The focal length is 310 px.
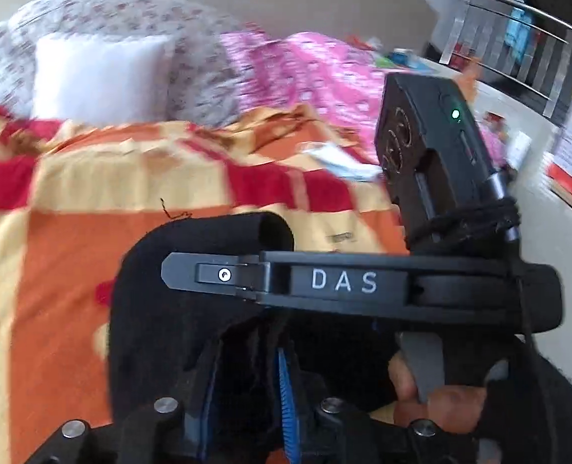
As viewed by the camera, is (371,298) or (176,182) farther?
(176,182)

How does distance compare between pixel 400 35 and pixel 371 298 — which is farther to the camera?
pixel 400 35

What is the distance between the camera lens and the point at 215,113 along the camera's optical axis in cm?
94.4

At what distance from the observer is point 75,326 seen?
0.614 feet

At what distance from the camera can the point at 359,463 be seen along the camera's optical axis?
0.176 feet

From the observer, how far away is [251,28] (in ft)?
3.284

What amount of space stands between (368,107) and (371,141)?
5.48 inches

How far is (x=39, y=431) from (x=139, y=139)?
56.3cm

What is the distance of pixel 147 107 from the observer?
0.727 meters

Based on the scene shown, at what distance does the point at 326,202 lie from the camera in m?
0.501

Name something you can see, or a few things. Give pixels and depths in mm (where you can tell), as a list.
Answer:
- white pillow (101, 75): 627 mm
- metal railing (541, 40)

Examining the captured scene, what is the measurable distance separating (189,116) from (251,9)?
655 millimetres

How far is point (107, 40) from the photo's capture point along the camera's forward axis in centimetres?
64.9

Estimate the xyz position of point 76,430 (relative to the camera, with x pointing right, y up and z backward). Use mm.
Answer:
(-54, -51, -54)

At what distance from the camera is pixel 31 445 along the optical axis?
10.2 centimetres

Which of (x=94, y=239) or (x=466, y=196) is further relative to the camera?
(x=94, y=239)

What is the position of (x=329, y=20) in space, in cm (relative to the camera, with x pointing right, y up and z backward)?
(25.9, 112.1, -133.7)

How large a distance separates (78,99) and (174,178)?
530 mm
